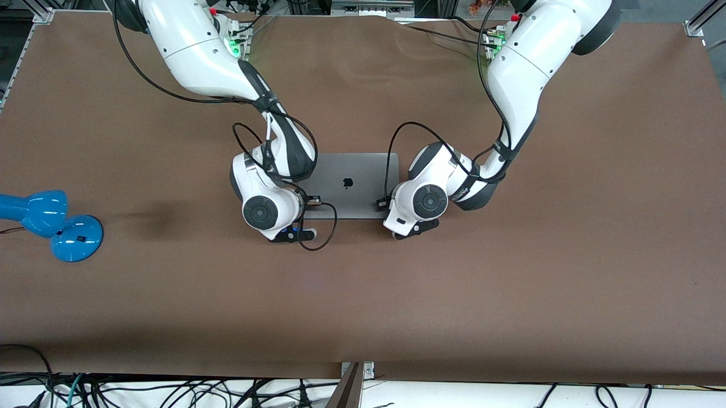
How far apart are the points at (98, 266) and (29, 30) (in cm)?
95.9
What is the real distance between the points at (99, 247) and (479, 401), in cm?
112.7
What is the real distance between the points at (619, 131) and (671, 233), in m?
0.347
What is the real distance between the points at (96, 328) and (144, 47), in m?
0.932
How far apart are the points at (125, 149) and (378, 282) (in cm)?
89.4
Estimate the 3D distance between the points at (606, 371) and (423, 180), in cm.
73.7
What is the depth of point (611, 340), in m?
0.987
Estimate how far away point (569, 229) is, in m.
1.084
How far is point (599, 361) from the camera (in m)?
0.967
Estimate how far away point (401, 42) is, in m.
1.261
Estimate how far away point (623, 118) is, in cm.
119.6
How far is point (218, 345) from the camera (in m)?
0.982
